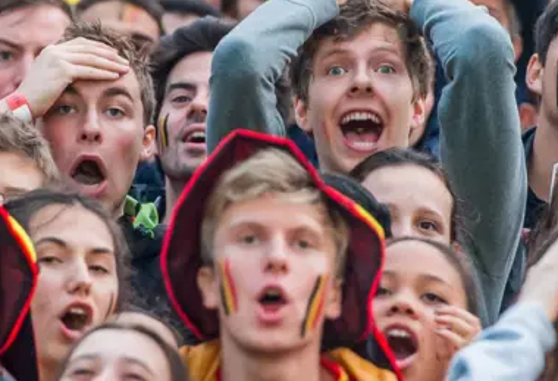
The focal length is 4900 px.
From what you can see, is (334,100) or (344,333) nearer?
(344,333)

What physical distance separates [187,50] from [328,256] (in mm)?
5170

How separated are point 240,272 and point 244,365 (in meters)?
0.24

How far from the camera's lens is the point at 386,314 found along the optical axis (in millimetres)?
14211

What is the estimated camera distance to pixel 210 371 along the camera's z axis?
1307 centimetres

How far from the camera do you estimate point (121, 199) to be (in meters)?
16.6

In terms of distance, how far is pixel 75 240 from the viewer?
1436cm

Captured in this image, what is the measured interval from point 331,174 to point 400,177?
0.87 m

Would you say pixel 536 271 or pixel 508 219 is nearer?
pixel 536 271

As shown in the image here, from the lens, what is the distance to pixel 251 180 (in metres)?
13.0

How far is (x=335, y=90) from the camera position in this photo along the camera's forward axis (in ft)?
53.2

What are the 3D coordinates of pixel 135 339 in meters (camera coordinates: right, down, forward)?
(-0.37, 0.38, 12.61)

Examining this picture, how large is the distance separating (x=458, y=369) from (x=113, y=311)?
2.50 meters

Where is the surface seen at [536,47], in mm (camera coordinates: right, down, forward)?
(943, -521, 17947)

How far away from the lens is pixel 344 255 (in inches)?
517

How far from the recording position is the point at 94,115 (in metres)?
16.5

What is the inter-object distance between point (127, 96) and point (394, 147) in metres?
1.12

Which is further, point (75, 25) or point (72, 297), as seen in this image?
point (75, 25)

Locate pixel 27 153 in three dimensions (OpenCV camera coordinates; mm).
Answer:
(-782, -114, 15215)

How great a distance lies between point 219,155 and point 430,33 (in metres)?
2.51

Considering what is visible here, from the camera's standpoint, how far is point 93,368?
1243cm
